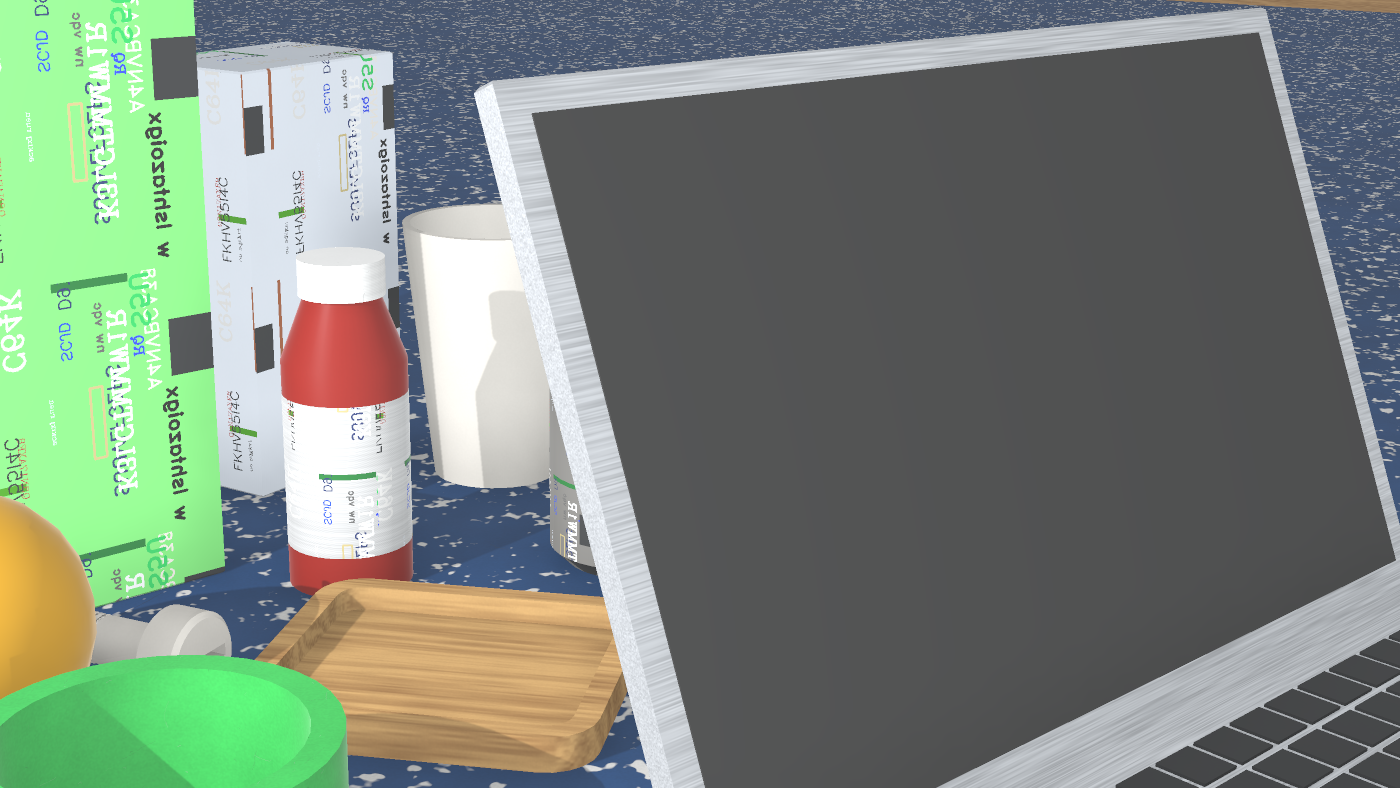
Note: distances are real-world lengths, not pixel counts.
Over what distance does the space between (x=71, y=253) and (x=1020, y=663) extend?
329mm

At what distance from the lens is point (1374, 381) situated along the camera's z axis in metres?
0.958

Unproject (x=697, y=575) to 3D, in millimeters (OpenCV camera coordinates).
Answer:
(-1, 44, 463)

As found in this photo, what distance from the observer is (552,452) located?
69.2 cm

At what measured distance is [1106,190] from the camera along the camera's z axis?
0.595m

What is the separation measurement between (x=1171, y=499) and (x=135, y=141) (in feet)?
1.154

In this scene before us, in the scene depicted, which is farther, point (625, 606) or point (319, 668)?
point (319, 668)

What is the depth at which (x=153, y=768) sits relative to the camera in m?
0.507

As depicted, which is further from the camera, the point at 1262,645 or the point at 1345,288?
the point at 1345,288

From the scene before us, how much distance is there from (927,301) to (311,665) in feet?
0.757

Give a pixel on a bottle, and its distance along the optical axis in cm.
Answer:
(345, 425), 65.0 cm

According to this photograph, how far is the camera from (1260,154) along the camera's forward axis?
2.149 ft

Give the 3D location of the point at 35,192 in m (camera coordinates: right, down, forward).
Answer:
(-0.211, -0.064, 0.608)

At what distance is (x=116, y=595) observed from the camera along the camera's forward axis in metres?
0.661

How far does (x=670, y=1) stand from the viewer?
9.384ft

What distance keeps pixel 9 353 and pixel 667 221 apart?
256mm

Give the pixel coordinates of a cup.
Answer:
(477, 348)

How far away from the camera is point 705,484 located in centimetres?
47.0

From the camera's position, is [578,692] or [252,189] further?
[252,189]
